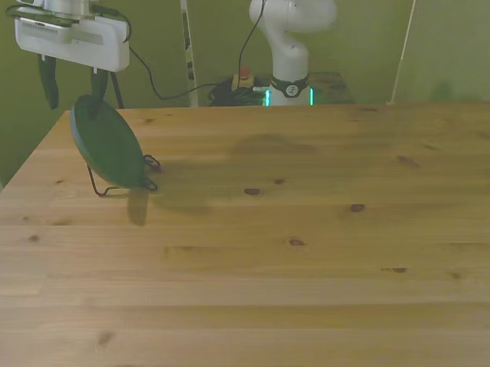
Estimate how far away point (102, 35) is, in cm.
58.7
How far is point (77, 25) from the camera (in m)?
0.594
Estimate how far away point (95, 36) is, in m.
0.594
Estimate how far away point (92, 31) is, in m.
0.593
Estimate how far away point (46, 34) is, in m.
0.617
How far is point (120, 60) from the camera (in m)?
0.602
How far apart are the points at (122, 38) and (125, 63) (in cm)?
4.2
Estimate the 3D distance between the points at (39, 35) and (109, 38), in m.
0.136
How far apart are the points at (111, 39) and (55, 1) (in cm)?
9.5
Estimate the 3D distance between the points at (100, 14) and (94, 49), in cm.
5.7
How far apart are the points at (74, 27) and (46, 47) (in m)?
0.067
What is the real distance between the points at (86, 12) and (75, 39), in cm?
5.0
